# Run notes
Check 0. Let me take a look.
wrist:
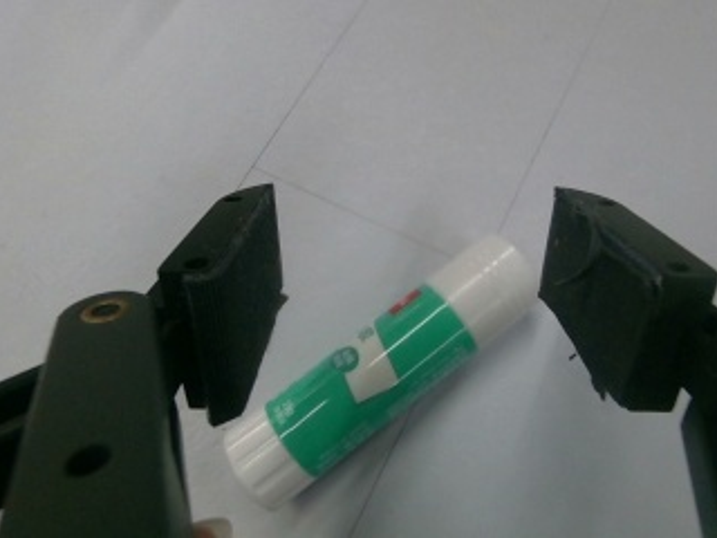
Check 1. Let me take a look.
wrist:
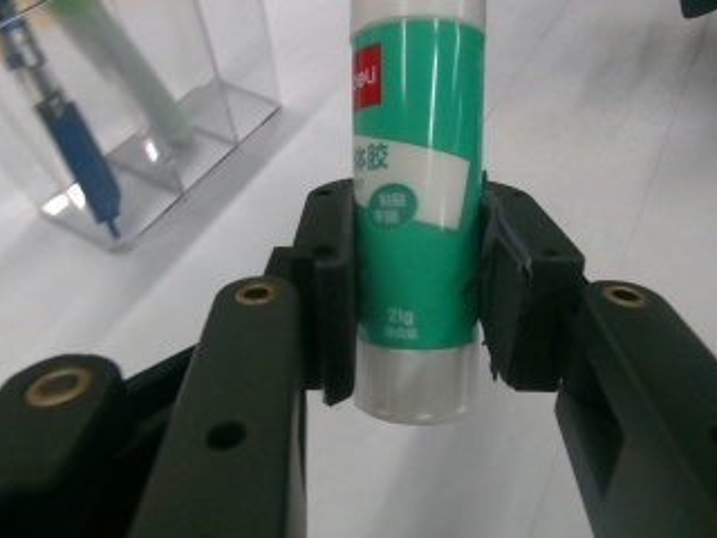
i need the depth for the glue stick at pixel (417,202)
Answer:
88 mm
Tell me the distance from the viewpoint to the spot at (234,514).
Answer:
45 mm
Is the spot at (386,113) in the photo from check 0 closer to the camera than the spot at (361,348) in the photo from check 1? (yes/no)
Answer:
no
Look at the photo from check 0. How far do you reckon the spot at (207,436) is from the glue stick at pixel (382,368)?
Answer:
65 mm
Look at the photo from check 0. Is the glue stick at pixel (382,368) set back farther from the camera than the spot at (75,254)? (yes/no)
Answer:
no
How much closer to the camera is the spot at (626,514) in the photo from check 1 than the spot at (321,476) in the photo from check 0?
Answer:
74 mm
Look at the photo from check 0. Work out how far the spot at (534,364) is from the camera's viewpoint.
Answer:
147 mm
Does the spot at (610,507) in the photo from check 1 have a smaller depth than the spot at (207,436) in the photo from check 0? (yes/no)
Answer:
yes
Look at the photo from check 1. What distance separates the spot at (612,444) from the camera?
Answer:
69 mm
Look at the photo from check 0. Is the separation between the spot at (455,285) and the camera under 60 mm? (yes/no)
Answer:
no
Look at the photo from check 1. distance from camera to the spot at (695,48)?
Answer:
307 mm
